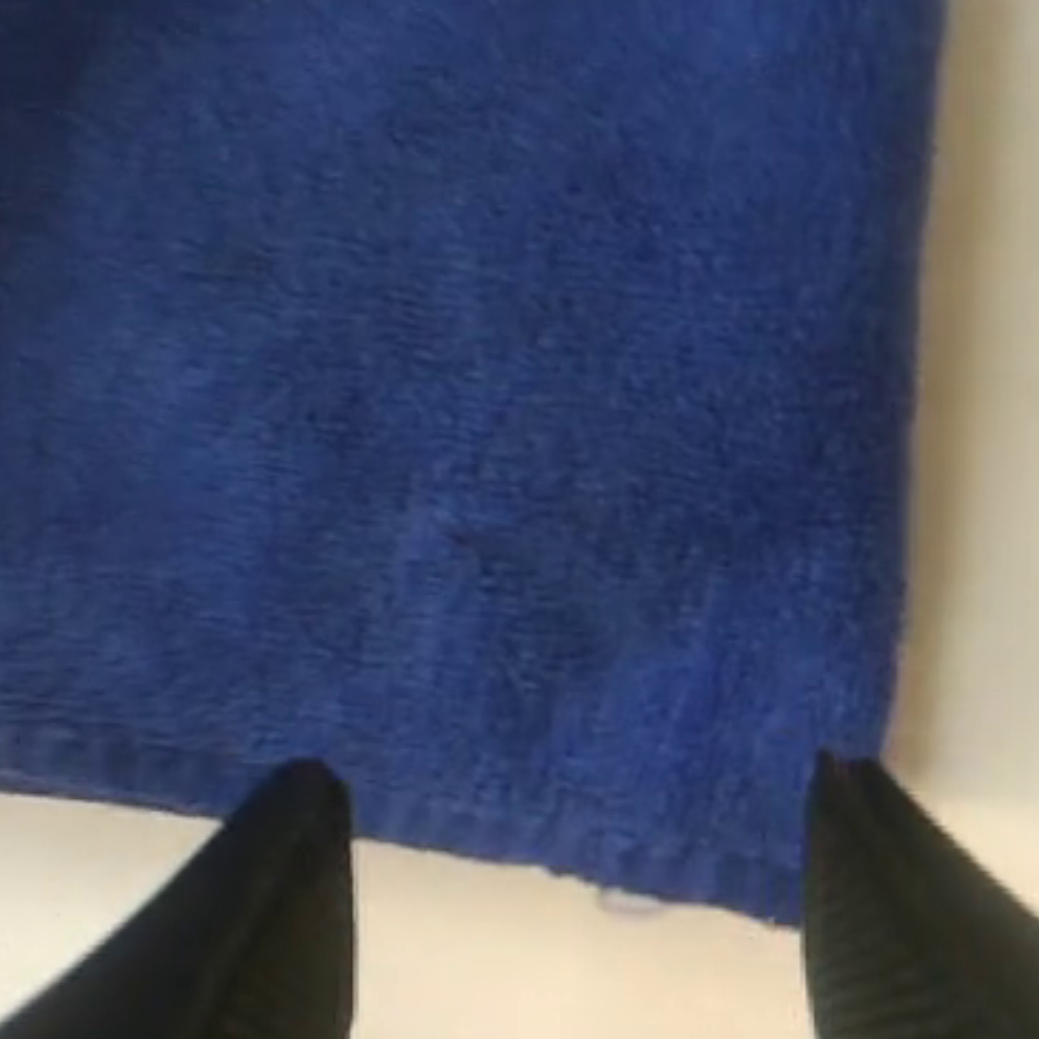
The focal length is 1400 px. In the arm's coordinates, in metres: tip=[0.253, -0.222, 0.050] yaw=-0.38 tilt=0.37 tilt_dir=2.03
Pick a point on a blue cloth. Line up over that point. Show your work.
Blue cloth: pixel (249, 323)
Where the gripper would land: (663, 742)
Offset right in the picture ~ -0.053 m
Offset up in the picture ~ 0.047 m
Picture right, in the arm's axes = (cos(yaw), sin(yaw)) = (cos(-0.38), sin(-0.38)) = (0.929, -0.371)
Picture up, in the arm's axes = (-sin(yaw), cos(yaw)) = (0.371, 0.929)
Move = offset right * picture right + offset up * picture up = -0.053 * (0.929, -0.371) + 0.047 * (0.371, 0.929) = (-0.032, 0.063) m
Goal = tip + move = (0.253, -0.222) + (-0.032, 0.063) = (0.221, -0.159) m
Length of the move = sqrt((-0.032)**2 + 0.063**2) = 0.071 m
Lined up before moving (within 0.02 m)? 0.071 >= 0.02, so no
